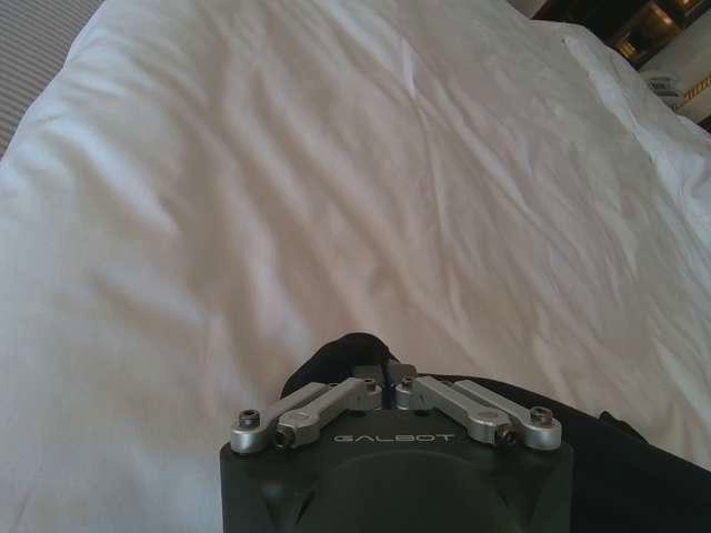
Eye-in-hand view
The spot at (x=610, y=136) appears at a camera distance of 954 mm.
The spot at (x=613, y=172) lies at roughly 790 mm from the camera.
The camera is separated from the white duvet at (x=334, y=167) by 366 mm.
